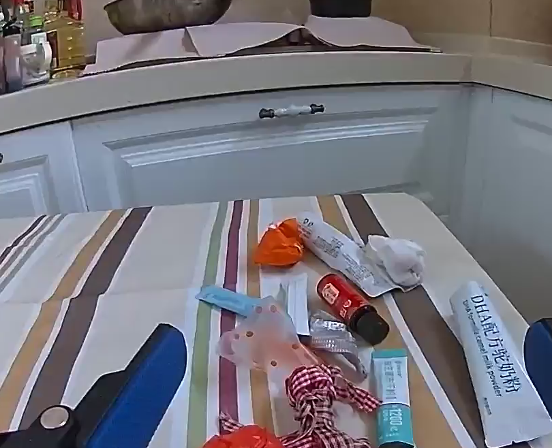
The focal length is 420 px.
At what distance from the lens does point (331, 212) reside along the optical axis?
0.50m

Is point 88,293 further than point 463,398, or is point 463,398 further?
point 88,293

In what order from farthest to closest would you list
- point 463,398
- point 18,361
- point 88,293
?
point 88,293, point 18,361, point 463,398

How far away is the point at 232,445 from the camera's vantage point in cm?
17.3

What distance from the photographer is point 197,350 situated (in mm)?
292

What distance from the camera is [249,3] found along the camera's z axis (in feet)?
3.69

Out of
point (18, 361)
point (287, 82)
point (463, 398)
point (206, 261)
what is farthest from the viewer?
point (287, 82)

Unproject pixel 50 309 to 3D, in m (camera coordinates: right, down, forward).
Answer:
(-0.212, 0.078, 0.343)

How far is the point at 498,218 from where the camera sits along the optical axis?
0.81 m

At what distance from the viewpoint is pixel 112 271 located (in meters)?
0.40

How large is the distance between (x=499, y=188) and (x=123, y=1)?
912 millimetres

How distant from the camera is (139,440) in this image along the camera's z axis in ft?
0.28

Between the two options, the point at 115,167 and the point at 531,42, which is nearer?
the point at 115,167

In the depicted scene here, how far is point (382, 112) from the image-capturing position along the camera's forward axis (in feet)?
2.55

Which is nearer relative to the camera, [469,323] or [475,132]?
[469,323]

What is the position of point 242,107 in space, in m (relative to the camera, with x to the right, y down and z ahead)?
(-0.062, -0.199, 0.707)

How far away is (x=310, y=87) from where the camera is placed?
0.72m

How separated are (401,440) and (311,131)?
63.6cm

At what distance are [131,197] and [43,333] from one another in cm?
43.7

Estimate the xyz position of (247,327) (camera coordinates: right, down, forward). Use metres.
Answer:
(-0.019, 0.063, 0.252)

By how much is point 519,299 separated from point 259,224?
0.63 meters

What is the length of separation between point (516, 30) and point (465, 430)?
100.5 cm

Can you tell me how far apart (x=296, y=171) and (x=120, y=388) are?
717mm
